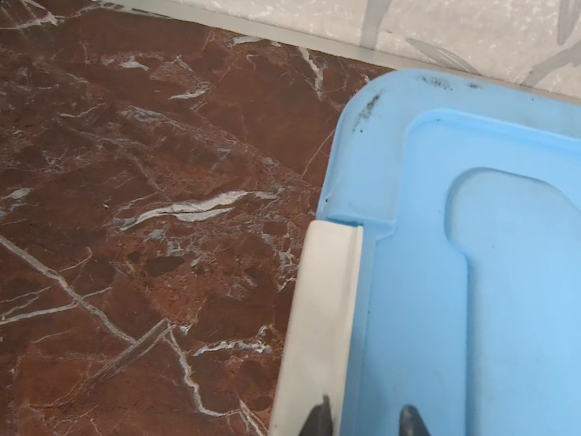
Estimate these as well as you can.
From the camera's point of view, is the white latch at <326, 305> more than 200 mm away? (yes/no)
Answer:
No.
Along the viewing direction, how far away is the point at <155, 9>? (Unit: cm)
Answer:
41 cm.
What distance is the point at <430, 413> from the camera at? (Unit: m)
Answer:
0.10 m.
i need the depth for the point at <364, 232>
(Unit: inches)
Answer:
5 in.
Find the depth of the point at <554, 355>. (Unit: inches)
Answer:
4 in.
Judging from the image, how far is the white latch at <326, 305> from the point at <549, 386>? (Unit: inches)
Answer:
3 in.
